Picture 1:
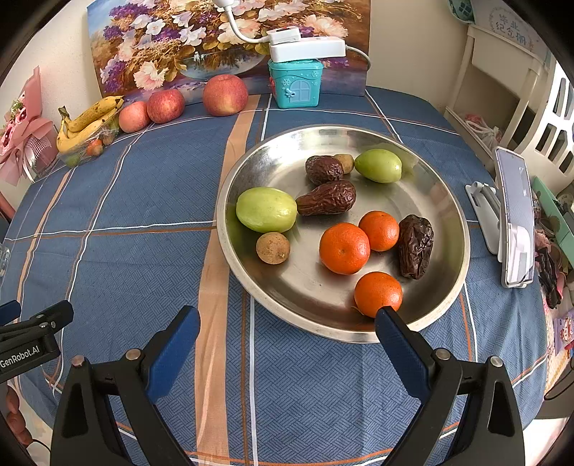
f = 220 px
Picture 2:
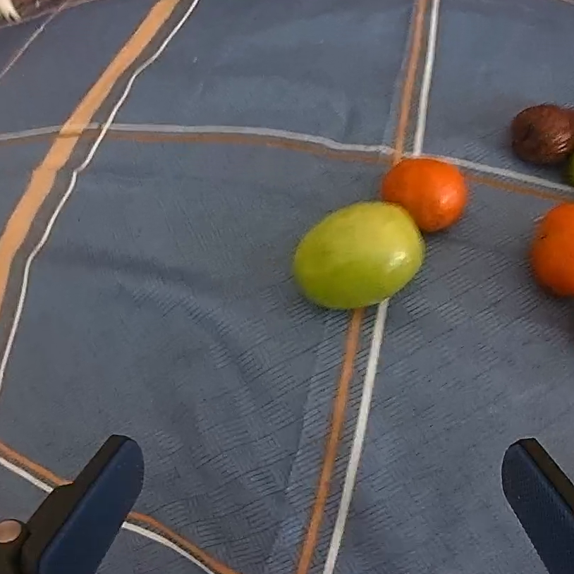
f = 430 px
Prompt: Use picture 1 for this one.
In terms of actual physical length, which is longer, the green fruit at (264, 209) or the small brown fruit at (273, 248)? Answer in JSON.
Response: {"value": "green fruit"}

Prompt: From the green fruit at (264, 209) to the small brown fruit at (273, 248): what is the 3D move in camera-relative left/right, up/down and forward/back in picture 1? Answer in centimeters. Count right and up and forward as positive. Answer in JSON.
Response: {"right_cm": 0.8, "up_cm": -3.0, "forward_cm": -0.4}

